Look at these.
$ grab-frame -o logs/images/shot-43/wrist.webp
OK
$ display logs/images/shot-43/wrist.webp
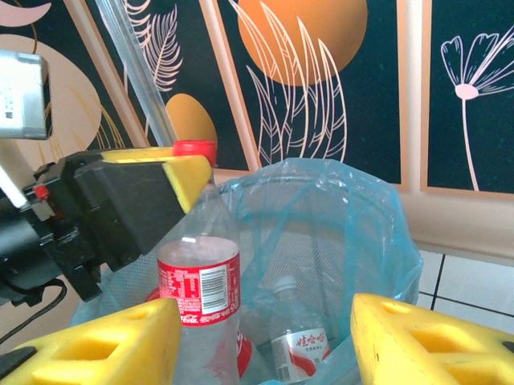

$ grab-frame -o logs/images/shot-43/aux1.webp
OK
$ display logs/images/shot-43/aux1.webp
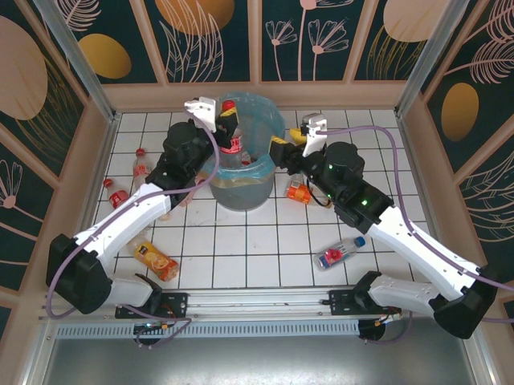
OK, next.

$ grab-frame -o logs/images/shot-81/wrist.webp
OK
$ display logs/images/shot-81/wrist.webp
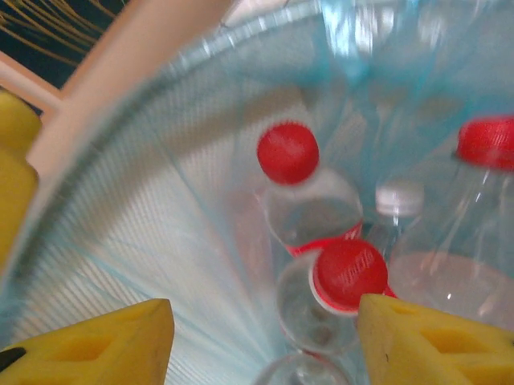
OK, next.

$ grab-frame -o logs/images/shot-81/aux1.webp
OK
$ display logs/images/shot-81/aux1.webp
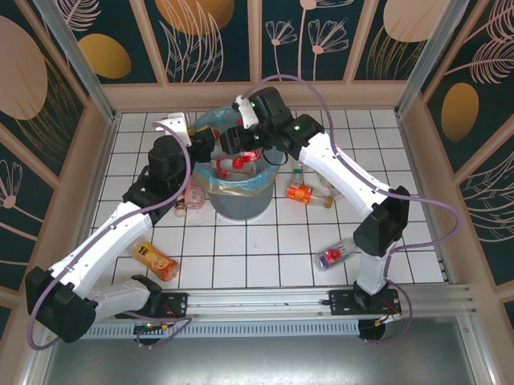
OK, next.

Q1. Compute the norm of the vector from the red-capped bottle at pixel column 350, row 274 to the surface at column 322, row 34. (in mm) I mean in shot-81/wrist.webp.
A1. 98

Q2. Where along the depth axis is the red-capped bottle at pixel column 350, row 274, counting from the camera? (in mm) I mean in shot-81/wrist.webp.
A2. 127

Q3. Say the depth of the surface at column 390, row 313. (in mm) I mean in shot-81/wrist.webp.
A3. 75

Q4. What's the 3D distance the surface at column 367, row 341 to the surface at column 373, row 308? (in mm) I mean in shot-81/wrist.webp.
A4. 12

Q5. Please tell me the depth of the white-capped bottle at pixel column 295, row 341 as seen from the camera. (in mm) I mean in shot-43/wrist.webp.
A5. 359

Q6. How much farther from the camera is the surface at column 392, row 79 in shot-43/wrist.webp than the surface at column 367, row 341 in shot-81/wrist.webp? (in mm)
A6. 402

